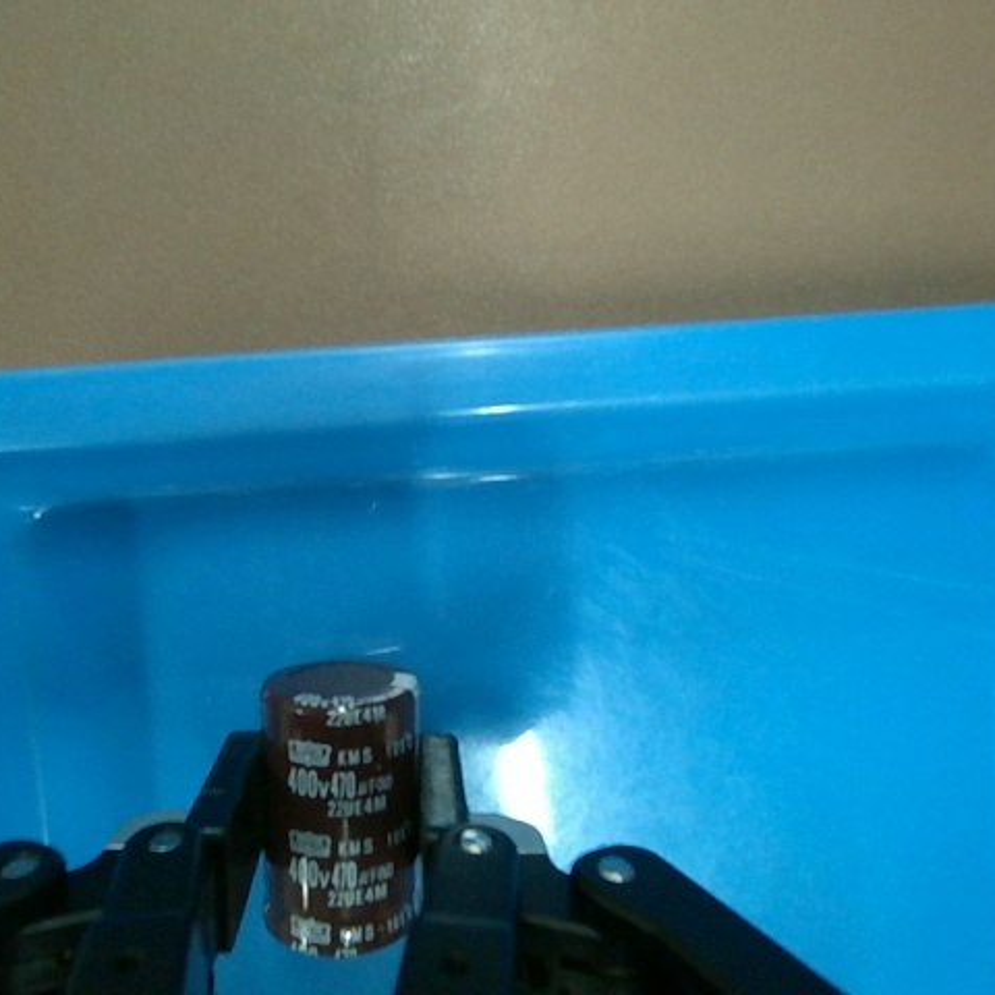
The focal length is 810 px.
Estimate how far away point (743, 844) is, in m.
0.169
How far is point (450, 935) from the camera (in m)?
0.090
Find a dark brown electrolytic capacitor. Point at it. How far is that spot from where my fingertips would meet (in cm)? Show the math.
Where the fingertips would meet: at (339, 810), depth ≈ 16.4 cm
Dark brown electrolytic capacitor: at (338, 799), depth ≈ 13.4 cm
Forward = object depth - fingertip depth = 13.4 - 16.4 = -3.0 cm
Right of the fingertips ≈ 0.2 cm
Down from the fingertips ≈ -1.3 cm
Total distance = sqrt(forward^2 + right^2 + down^2) = sqrt((-3.0)^2 + 0.2^2 + (-1.3)^2) = 3.3 cm
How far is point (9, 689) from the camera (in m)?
0.161
